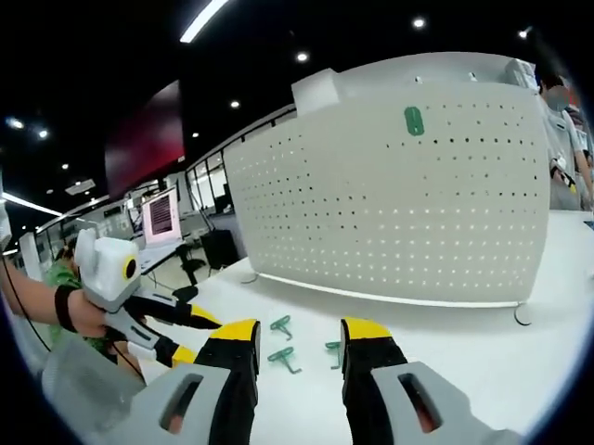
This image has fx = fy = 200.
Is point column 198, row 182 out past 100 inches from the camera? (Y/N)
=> Y
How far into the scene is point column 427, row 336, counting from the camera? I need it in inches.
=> Around 8.9 inches.
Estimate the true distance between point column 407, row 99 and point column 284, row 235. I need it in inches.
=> My estimate is 14.7 inches.
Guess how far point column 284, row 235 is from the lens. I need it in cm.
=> I'd say 45.1 centimetres.
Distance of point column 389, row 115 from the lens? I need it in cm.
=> Around 23.5 centimetres.
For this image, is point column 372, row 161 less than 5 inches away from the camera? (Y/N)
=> N
